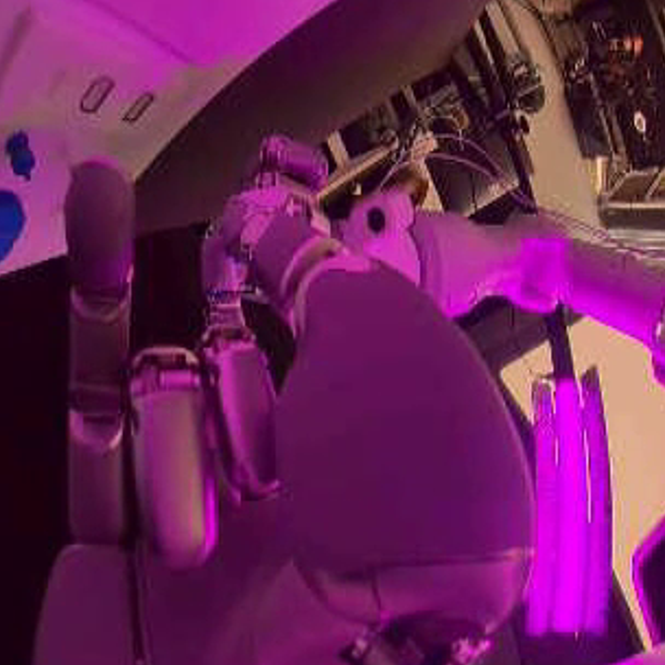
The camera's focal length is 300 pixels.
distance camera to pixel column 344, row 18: 0.209 m
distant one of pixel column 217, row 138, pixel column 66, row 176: Pixel column 217, row 138
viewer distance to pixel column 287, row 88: 0.281 m
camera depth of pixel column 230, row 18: 0.132 m
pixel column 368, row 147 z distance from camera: 1.488 m
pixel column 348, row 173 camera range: 1.461 m
